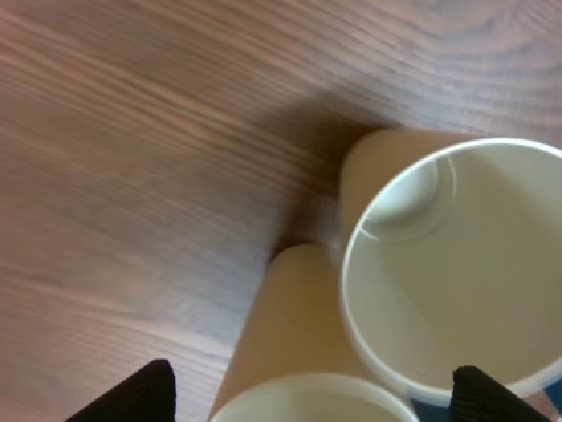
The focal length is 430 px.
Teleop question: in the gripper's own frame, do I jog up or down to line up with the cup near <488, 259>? Down
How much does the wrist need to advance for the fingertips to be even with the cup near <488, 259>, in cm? About 11.6 cm
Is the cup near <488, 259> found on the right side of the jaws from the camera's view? Yes
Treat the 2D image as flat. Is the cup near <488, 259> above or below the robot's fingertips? Above
